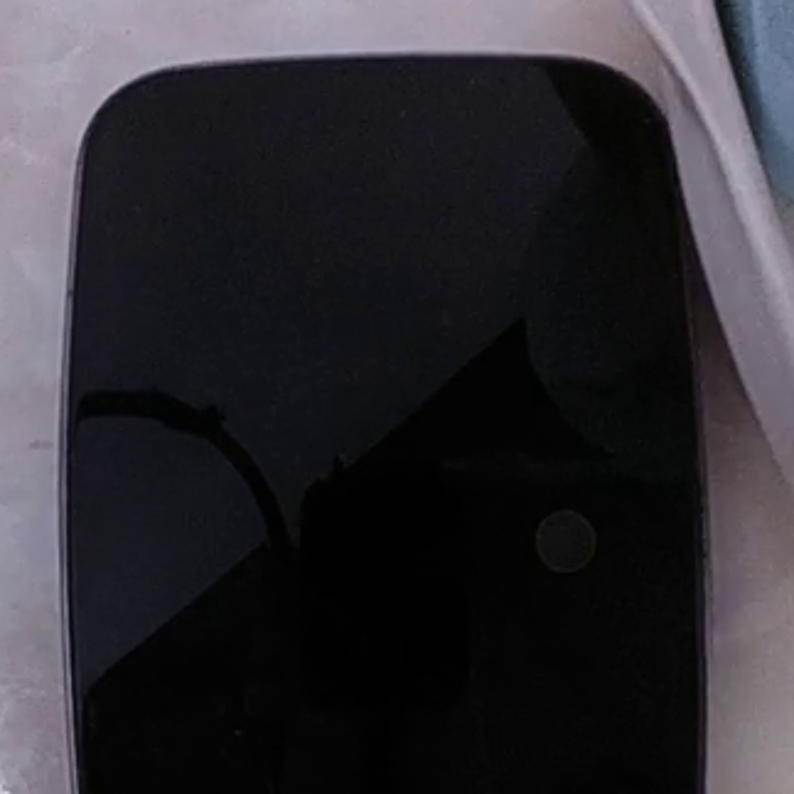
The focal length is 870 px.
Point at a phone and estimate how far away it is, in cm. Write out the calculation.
Position in the image: (387, 559)
Edge pixels: (65, 572), (701, 572)
Apparent size = 701 - 65 = 636 px
Actual size: about 6.5 cm
Depth = focal length * actual size / apparent size = 870 * 6.5 / 636 = 8.9 cm
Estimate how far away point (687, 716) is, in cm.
8.3
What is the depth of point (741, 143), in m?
0.078
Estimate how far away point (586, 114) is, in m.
0.086
